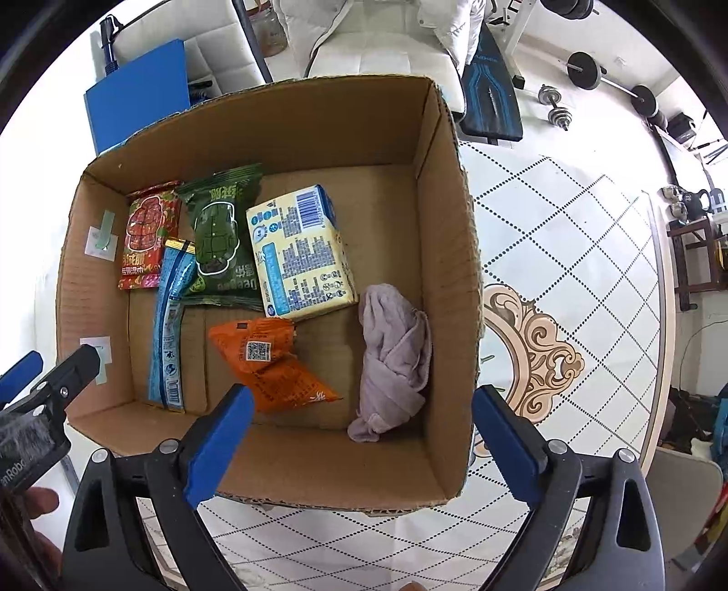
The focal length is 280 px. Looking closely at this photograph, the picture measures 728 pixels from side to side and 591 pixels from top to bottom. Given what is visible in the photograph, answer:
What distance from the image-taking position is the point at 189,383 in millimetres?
230

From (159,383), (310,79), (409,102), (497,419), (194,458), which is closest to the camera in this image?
(194,458)

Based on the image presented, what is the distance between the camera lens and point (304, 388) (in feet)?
0.623

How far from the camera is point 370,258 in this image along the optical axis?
0.227 meters

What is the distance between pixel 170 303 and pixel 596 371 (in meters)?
0.433

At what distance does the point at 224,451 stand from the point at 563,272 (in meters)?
0.304

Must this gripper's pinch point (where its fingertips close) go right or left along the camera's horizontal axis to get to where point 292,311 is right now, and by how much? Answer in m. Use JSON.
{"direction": "left", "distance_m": 0.046}

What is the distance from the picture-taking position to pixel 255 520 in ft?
0.768

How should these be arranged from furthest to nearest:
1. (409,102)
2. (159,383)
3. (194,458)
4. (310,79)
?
1. (159,383)
2. (409,102)
3. (310,79)
4. (194,458)

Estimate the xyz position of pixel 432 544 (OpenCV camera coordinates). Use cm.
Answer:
(8.0, 26.5, 22.5)

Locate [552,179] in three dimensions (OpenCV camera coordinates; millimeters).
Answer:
(209, -141, 229)

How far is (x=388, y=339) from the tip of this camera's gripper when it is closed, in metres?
0.056

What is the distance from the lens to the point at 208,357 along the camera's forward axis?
0.232 m

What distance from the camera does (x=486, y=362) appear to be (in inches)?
9.03

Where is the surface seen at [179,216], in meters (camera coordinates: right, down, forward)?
(-0.187, -0.096, 0.236)

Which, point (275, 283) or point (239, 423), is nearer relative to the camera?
point (239, 423)

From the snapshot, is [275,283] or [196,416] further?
[196,416]

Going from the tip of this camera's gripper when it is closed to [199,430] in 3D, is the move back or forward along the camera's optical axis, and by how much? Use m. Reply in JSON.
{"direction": "back", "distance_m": 0.051}

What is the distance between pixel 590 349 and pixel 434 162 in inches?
9.84

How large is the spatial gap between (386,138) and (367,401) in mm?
198

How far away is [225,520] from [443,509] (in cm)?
25.2

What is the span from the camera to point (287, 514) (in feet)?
0.765

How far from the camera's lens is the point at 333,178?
0.756 ft

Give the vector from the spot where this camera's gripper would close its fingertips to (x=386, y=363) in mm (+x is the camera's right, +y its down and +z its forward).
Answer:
(16, -1, 52)

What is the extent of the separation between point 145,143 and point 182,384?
22.6 centimetres

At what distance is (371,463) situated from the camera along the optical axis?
164 millimetres

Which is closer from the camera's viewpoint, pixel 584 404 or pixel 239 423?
pixel 239 423
